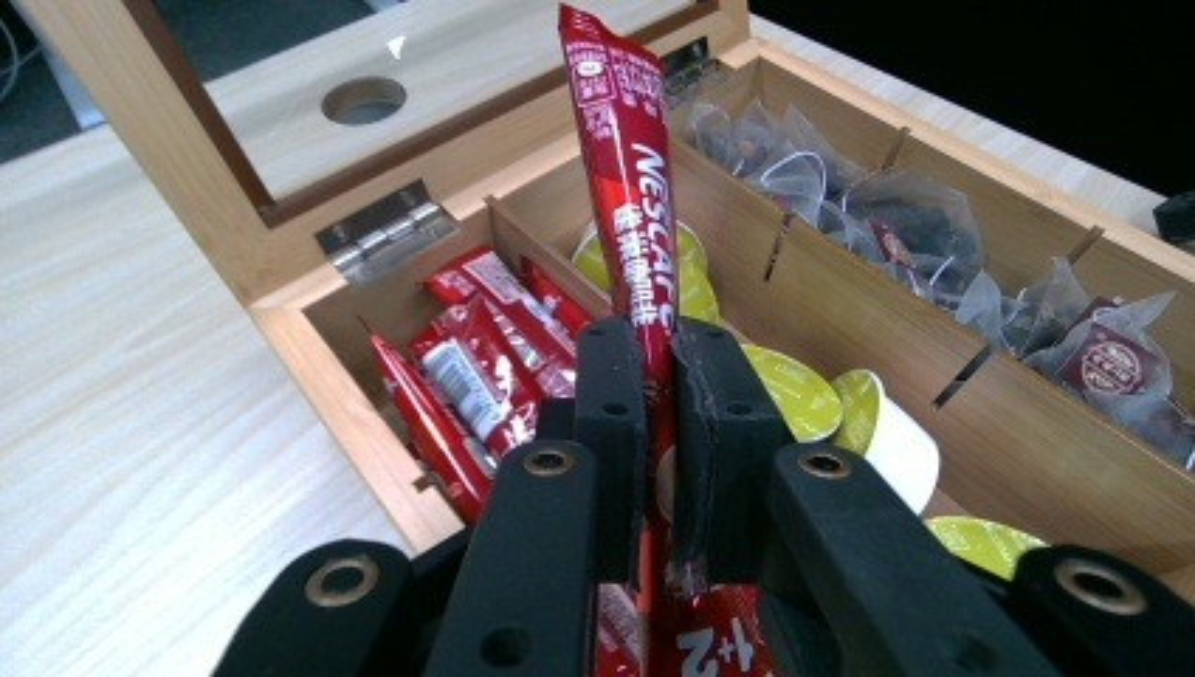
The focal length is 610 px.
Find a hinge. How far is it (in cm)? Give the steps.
Location: (387, 232)
Endpoints: (333, 263), (437, 206)
Span in the image = √((437 - 333)² + (263 - 206)²) = 119 px
Real span ≈ 3.8 cm
Distance = focal length × real span / span in the image = 610 × 3.8 / 119 = 19.5 cm
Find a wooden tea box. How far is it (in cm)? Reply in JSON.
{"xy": [218, 136], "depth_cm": 16.2}
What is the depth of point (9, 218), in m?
0.306
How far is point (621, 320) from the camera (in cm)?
11.1
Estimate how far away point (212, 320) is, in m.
0.267
